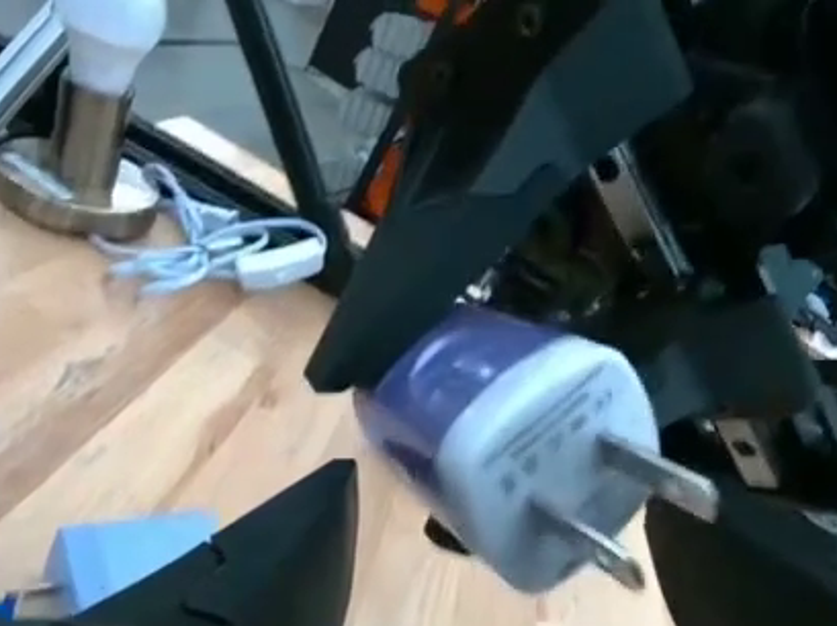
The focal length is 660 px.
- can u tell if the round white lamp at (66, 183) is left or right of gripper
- Left
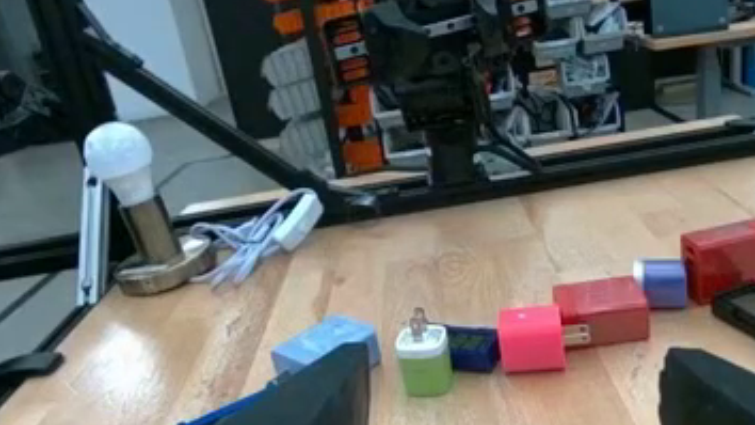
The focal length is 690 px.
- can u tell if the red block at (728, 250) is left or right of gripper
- Right
